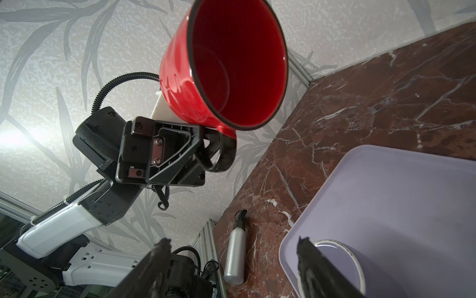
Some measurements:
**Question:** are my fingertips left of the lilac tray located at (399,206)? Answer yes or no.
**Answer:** Yes

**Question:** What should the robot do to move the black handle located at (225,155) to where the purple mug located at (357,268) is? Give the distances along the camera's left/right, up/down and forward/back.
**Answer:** Right 0.128m, down 0.105m, forward 0.038m

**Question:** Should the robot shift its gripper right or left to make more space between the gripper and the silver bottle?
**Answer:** Left

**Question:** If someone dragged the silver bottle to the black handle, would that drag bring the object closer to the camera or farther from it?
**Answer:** Closer

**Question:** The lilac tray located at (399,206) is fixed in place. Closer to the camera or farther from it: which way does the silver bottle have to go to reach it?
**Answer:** Closer

